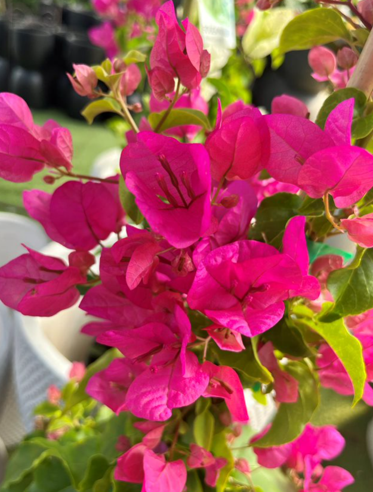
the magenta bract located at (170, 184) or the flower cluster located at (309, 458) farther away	flower cluster
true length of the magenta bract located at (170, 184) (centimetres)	5
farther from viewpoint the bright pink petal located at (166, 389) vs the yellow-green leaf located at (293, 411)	yellow-green leaf
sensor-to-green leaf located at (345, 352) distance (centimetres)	31
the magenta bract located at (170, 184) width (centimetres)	3
